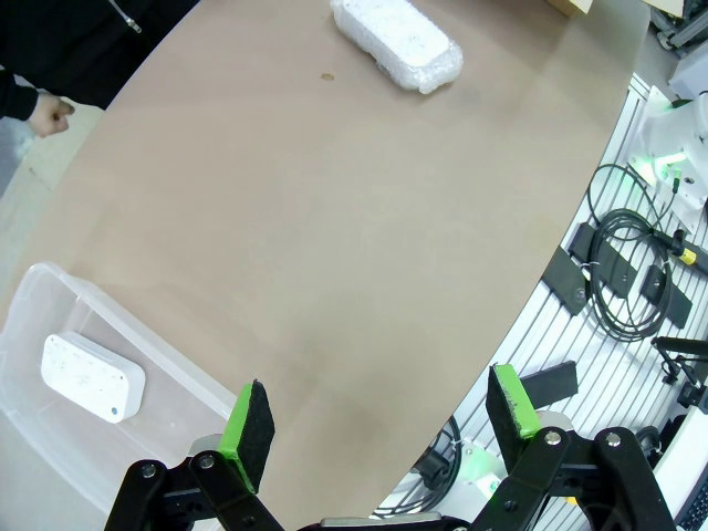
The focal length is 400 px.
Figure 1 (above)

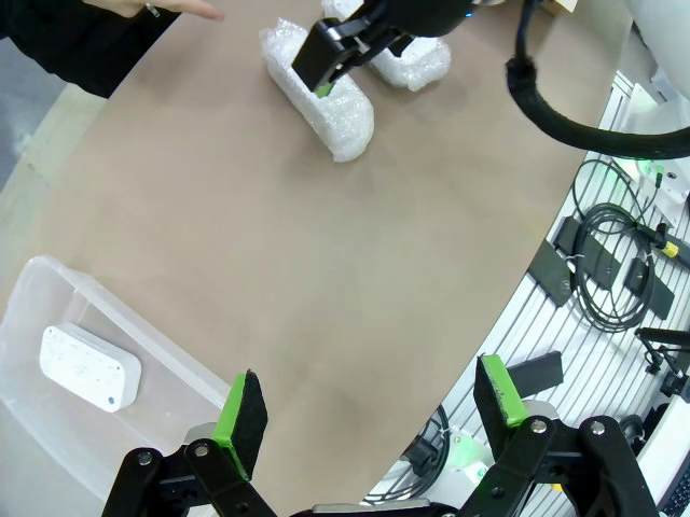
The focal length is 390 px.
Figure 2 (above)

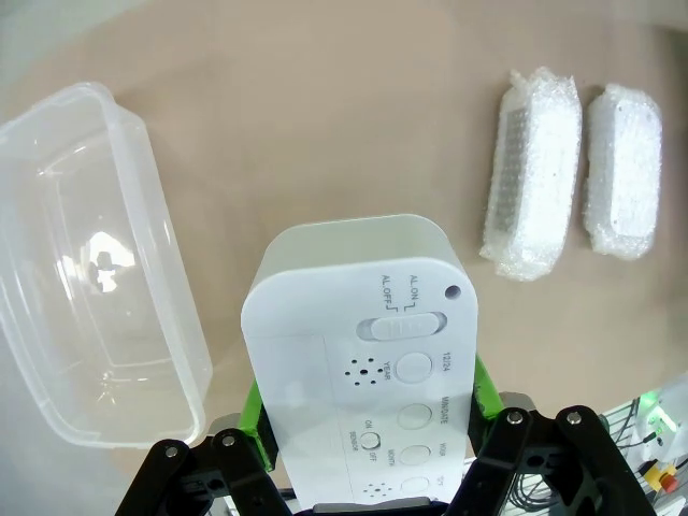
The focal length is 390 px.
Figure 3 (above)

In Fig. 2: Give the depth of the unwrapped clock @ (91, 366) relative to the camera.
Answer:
Maybe 38.4 cm.
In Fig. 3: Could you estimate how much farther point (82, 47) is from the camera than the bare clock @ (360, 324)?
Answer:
About 21.4 cm.
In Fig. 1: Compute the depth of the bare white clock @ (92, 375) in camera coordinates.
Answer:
38.4 cm.
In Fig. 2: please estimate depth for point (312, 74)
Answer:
25.2 cm.
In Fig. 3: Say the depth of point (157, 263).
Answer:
I'd estimate 28.1 cm.
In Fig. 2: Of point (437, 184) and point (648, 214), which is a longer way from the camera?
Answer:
I think point (648, 214).
